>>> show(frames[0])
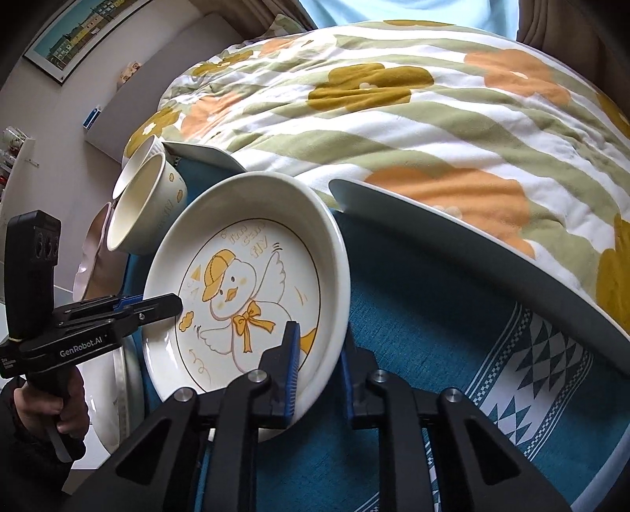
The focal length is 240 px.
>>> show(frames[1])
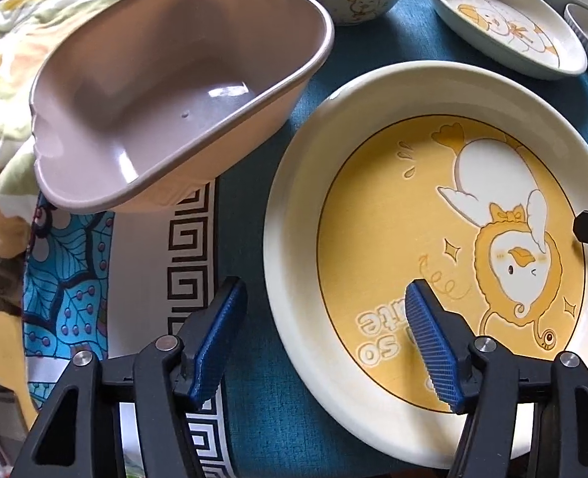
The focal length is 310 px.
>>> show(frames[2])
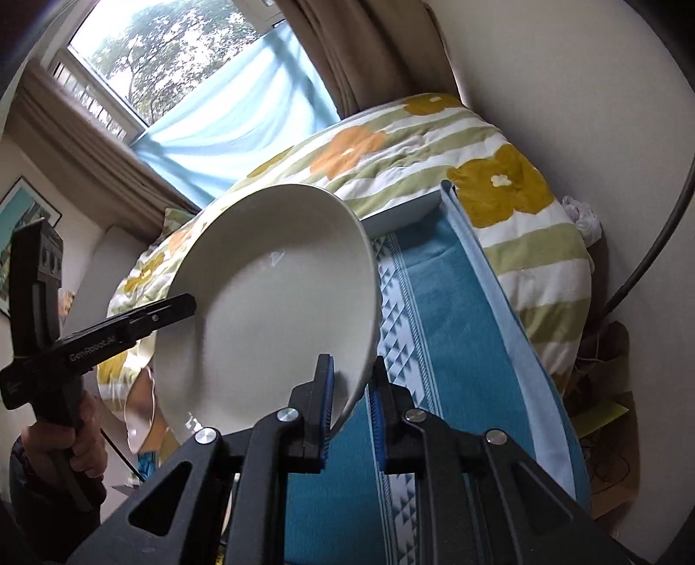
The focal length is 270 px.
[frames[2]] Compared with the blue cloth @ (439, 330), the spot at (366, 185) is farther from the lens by 0.440 metres.
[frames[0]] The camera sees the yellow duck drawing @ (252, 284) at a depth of 0.151 metres.
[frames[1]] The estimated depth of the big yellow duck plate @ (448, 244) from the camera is 0.135 metres.
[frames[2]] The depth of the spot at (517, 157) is 0.471 metres.
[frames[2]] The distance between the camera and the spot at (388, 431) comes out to 0.071 metres.
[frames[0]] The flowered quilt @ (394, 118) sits 0.344 metres from the camera.
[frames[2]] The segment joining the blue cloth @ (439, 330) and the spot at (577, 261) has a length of 0.336 metres.
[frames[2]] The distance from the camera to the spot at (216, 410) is 0.147 metres.
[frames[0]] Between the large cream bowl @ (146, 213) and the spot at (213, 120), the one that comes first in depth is the large cream bowl @ (146, 213).
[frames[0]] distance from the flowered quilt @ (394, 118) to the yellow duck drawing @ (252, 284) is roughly 0.374 metres
